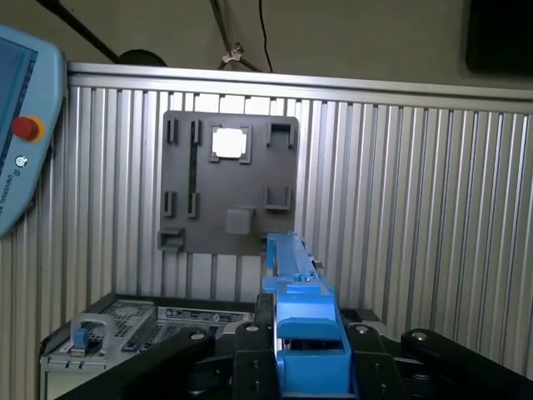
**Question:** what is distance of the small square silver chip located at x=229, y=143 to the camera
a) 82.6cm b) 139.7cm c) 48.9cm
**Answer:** c

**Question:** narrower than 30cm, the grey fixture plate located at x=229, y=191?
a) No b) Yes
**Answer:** b

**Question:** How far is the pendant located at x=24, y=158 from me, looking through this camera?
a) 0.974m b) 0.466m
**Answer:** b

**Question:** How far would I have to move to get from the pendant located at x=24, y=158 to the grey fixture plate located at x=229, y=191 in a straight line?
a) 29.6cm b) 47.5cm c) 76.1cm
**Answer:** a

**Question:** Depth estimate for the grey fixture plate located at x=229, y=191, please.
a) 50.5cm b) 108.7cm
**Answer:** a

